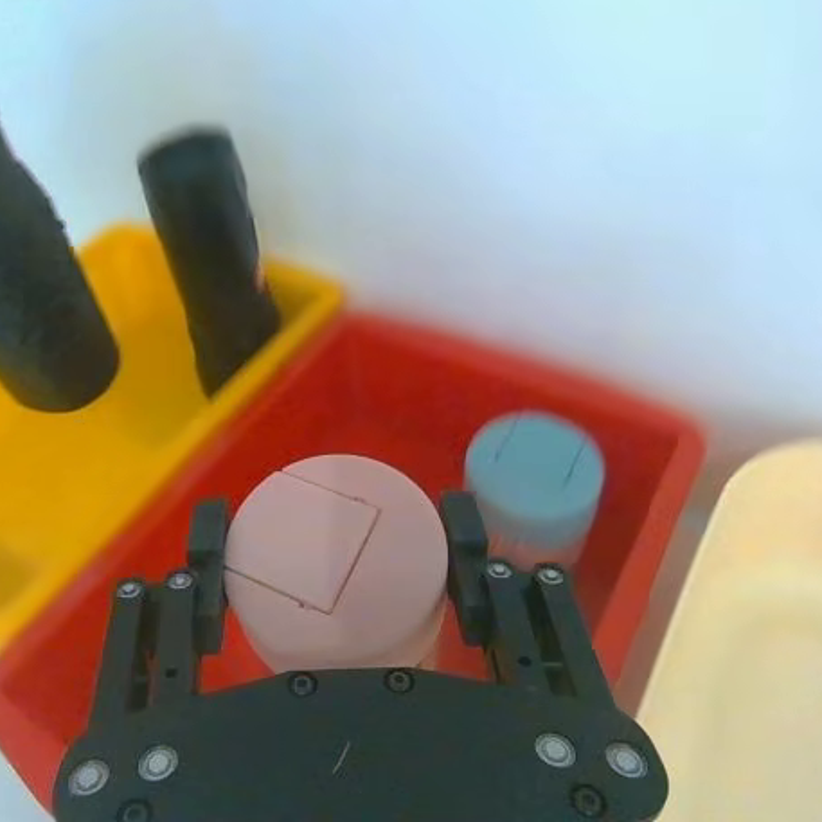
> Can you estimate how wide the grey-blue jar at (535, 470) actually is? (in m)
The grey-blue jar at (535, 470): about 0.05 m.
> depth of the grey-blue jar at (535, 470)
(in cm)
Approximately 26 cm.
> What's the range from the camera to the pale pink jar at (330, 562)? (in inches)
Roughly 6 in.
